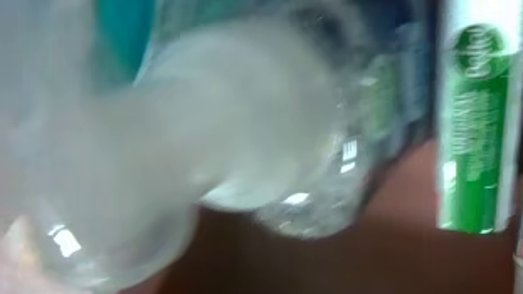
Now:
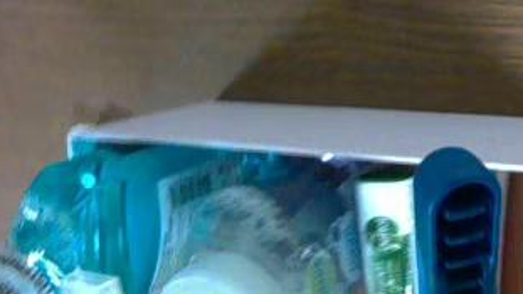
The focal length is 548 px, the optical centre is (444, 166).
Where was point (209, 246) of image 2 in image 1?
[229, 15]
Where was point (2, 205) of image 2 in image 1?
out of view
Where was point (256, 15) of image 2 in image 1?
out of view
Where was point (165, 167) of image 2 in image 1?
out of view
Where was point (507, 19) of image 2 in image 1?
out of view
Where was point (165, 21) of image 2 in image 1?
out of view
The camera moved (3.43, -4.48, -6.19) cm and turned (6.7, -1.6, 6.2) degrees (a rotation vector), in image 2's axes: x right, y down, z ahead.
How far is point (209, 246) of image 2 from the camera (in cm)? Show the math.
In image 1: (229, 15)
Lens distortion: small
Corrected for the turn = (229, 15) rotated by (-6.7, 1.6, -6.2) degrees = (240, 105)
Shift in y = 105 - 246 = -141 px
Pixels from centre = 105 - 166 = -61 px
Depth = (focal length · move down - pixels from centre · move ahead) / shift = (548 · (-4.48) - (-61) · (-6.19)) / (-141) = (-2455.04 - 377.59) / (-141) = -2832.63 / (-141) = 20.1 cm
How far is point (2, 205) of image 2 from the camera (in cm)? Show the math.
In image 1: out of view, so can't triangulate
Depth by eye ≈ 36.4 cm
